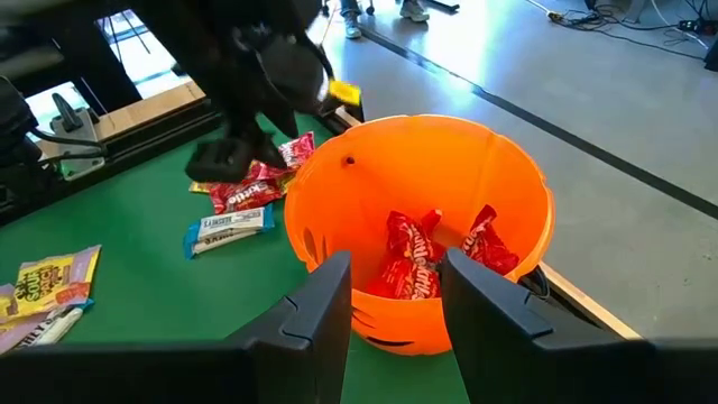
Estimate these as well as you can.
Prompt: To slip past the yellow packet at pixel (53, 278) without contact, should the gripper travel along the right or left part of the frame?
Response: right

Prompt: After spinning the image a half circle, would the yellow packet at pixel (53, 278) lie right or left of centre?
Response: right

